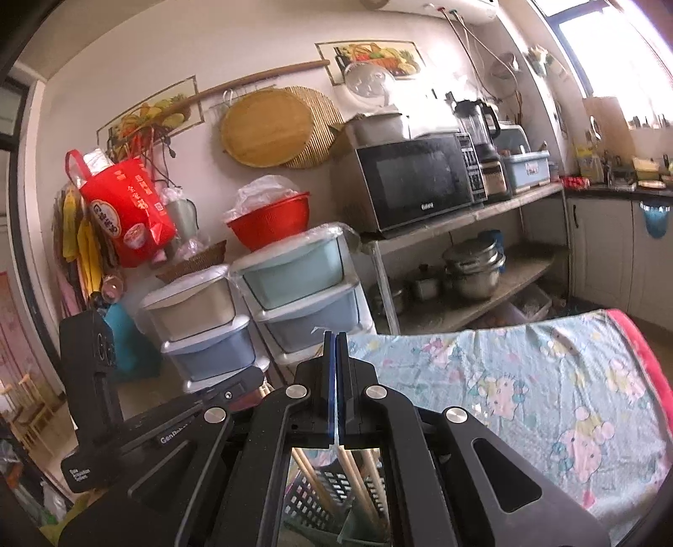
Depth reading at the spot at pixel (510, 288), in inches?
34.9
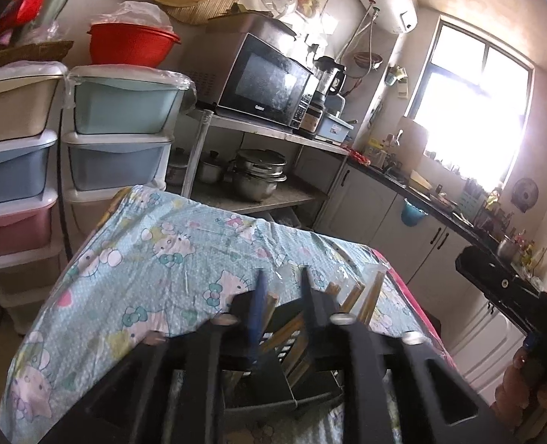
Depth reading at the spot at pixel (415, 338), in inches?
2.4
